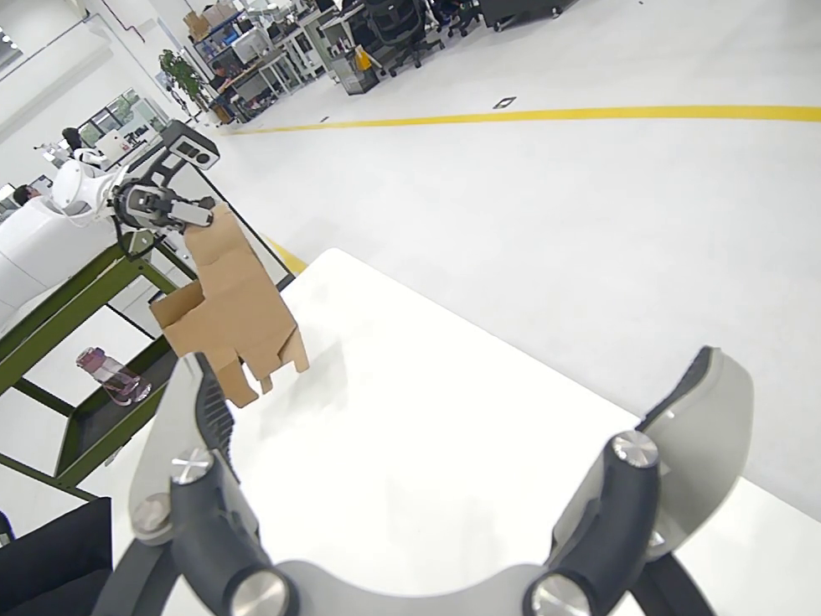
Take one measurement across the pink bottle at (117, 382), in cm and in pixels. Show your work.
Real span ≈ 18.3 cm
Edges: (80, 356), (141, 399)
Apparent span = √((141 - 80)² + (399 - 356)²) = 75 px
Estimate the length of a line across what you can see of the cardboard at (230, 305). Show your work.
Real span ≈ 14.0 cm
Edges: (169, 341), (271, 282)
Apparent span = √((271 - 169)² + (341 - 282)²) = 118 px
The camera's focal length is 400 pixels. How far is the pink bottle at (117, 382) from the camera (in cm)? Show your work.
Distance = focal length · real span / apparent span = 400 · 18.3 / 75 = 97.6 cm
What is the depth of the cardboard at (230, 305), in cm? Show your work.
Distance = focal length · real span / apparent span = 400 · 14.0 / 118 = 47.5 cm
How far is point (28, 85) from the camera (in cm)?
492.3
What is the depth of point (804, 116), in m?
1.315
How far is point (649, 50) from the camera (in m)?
2.150
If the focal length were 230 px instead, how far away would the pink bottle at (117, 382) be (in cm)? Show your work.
Distance = focal length · real span / apparent span = 230 · 18.3 / 75 = 56.1 cm
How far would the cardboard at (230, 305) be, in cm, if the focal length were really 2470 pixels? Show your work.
Distance = focal length · real span / apparent span = 2470 · 14.0 / 118 = 293.1 cm
